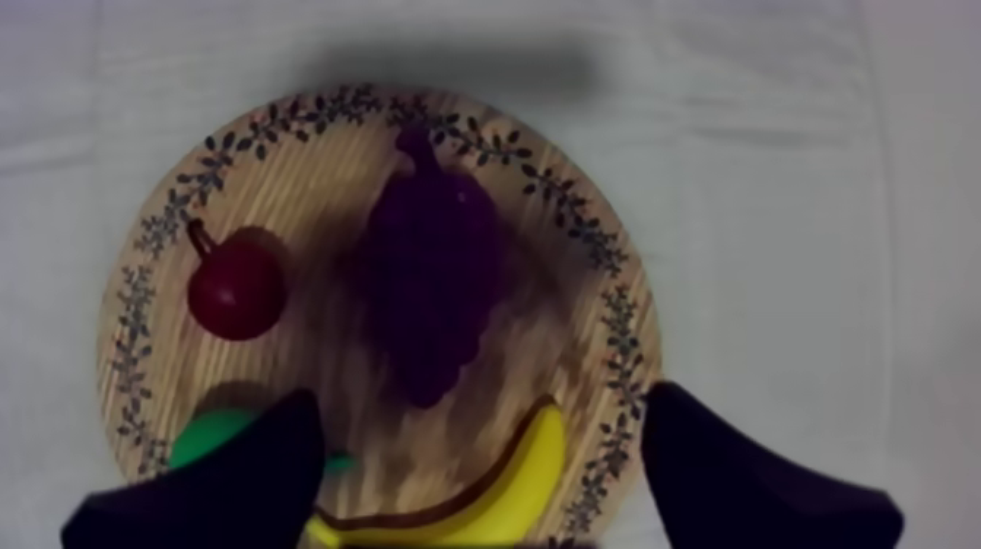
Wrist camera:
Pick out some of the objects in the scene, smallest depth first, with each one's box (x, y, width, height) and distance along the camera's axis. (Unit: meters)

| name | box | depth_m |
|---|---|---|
| green toy fruit | [168, 409, 187, 64] | 0.220 |
| red toy cherry | [187, 219, 99, 121] | 0.228 |
| purple toy grape bunch | [356, 127, 146, 280] | 0.242 |
| yellow toy banana | [307, 402, 258, 146] | 0.271 |
| round wooden plate | [98, 85, 562, 458] | 0.302 |

